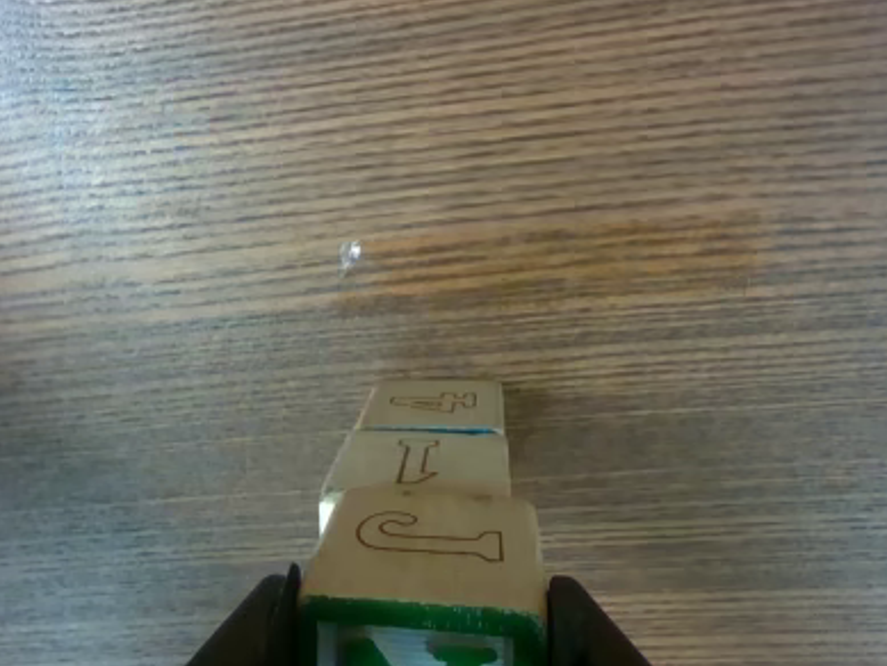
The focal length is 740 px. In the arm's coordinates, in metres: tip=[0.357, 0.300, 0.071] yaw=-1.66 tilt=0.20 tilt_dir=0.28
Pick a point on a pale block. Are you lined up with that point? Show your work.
Pale block: pixel (445, 407)
Where the gripper would land: (420, 611)
Error right in the image ≈ -0.001 m
Error up in the image ≈ 0.006 m
Image right, in the arm's axes = (cos(yaw), sin(yaw)) = (cos(-1.66), sin(-1.66)) = (-0.089, -0.996)
Image up, in the arm's axes = (-sin(yaw), cos(yaw)) = (0.996, -0.089)
Move = error right × image right + error up × image up = -0.001 × (-0.089, -0.996) + 0.006 × (0.996, -0.089) = (0.006, 0.000) m
New position = tip + move = (0.357, 0.300) + (0.006, 0.000) = (0.363, 0.300) m
Length of the move = √(0.006² + 0.000²) = 0.006 m
Lined up (within 0.02 m)? 0.006 < 0.02, so yes
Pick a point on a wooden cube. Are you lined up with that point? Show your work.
Wooden cube: pixel (425, 578)
Where the gripper would land: (420, 611)
Error right in the image ≈ 0.000 m
Error up in the image ≈ 0.006 m
Image right, in the arm's axes = (cos(yaw), sin(yaw)) = (cos(-1.66), sin(-1.66)) = (-0.089, -0.996)
Image up, in the arm's axes = (-sin(yaw), cos(yaw)) = (0.996, -0.089)
Move = error right × image right + error up × image up = 0.000 × (-0.089, -0.996) + 0.006 × (0.996, -0.089) = (0.006, -0.001) m
New position = tip + move = (0.357, 0.300) + (0.006, -0.001) = (0.363, 0.299) m
Length of the move = √(0.006² + (-0.001)²) = 0.006 m
Lined up (within 0.02 m)? 0.006 < 0.02, so yes
